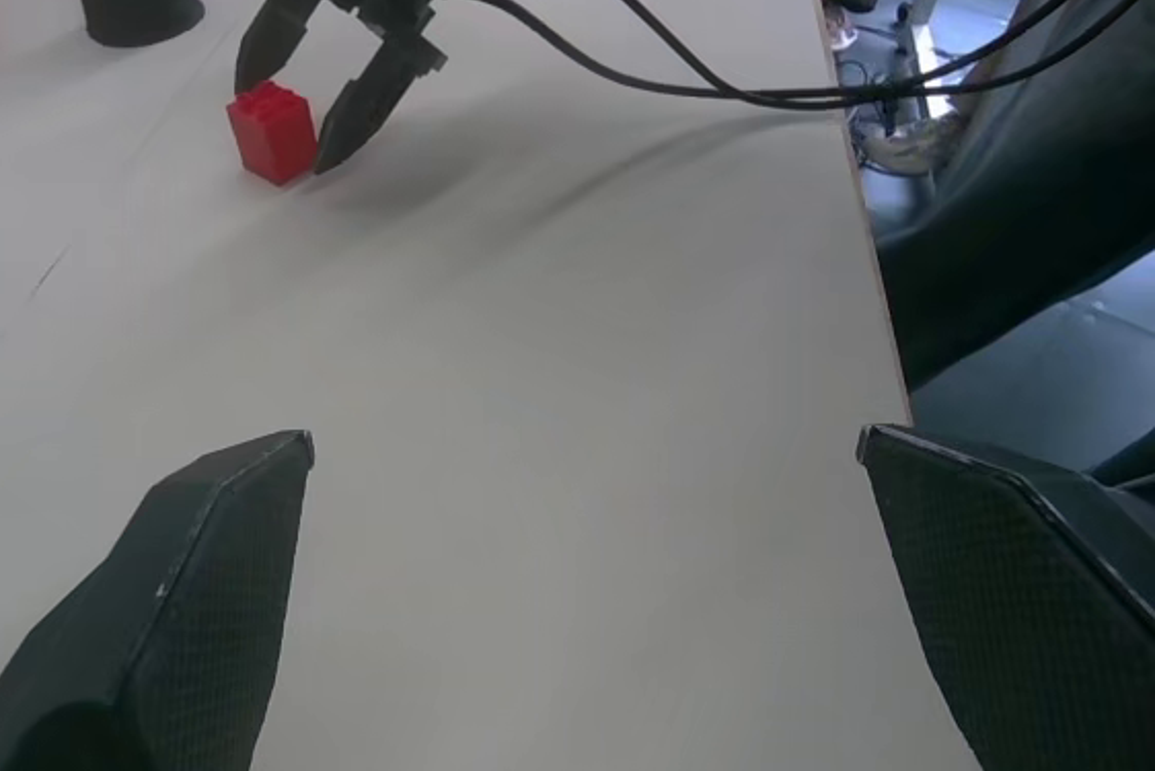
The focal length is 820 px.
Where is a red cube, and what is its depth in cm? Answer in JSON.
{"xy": [272, 120], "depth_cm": 39.6}
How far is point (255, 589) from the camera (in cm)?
7.9
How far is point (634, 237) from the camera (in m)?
0.374
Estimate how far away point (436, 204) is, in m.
0.399
